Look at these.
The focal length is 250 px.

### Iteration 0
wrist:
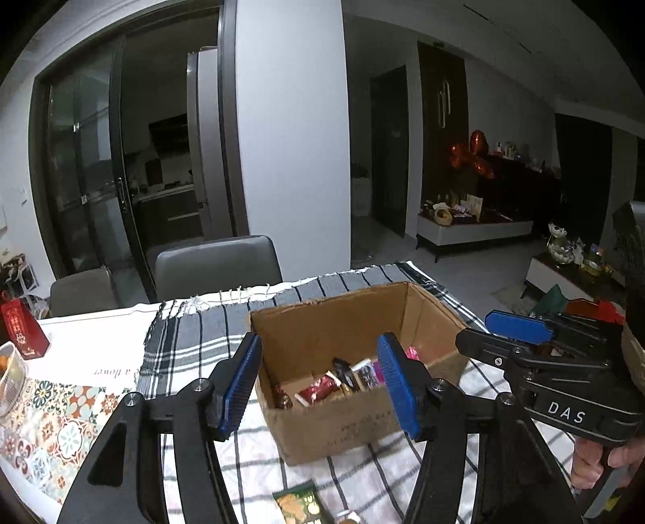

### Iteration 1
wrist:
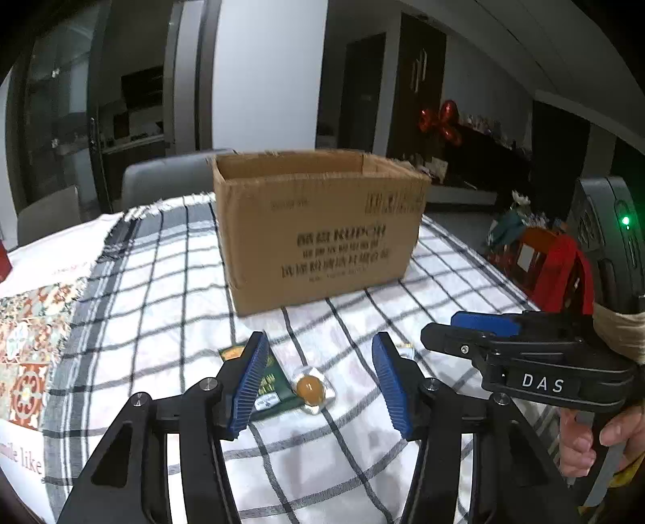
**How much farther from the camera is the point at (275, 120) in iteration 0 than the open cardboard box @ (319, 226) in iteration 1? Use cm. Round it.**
85

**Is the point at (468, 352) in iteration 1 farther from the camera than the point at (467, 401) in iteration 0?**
Yep

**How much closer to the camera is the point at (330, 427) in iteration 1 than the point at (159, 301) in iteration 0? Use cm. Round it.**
43

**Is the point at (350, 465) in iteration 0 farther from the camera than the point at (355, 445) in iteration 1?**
Yep

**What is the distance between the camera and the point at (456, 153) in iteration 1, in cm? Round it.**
238

